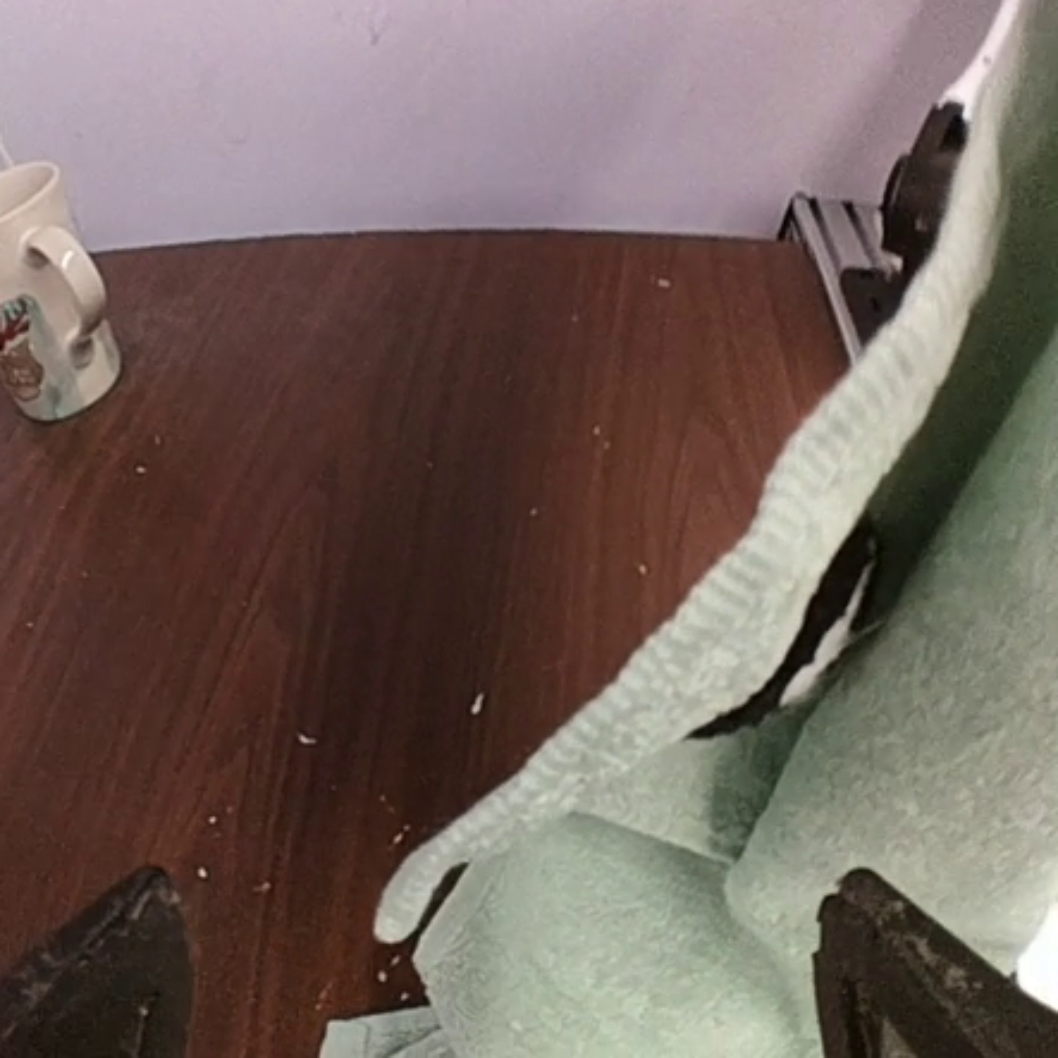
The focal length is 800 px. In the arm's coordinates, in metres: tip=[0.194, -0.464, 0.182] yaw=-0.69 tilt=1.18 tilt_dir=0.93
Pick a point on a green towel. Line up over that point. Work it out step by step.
Green towel: pixel (1035, 431)
Spot straight below the gripper: (562, 1040)
Gap right in the image ≈ 0.080 m
Gap up in the image ≈ 0.049 m
Image right, in the arm's axes = (cos(yaw), sin(yaw)) = (cos(-0.69), sin(-0.69)) = (0.771, -0.637)
Image up, in the arm's axes = (-sin(yaw), cos(yaw)) = (0.637, 0.771)
Move = gap right × image right + gap up × image up = 0.080 × (0.771, -0.637) + 0.049 × (0.637, 0.771) = (0.093, -0.013) m
New position = tip + move = (0.194, -0.464) + (0.093, -0.013) = (0.287, -0.477) m
Distance to move = √(0.093² + (-0.013)²) = 0.094 m
Lined up to begin with (within 0.02 m)? 0.094 ≥ 0.02, so no
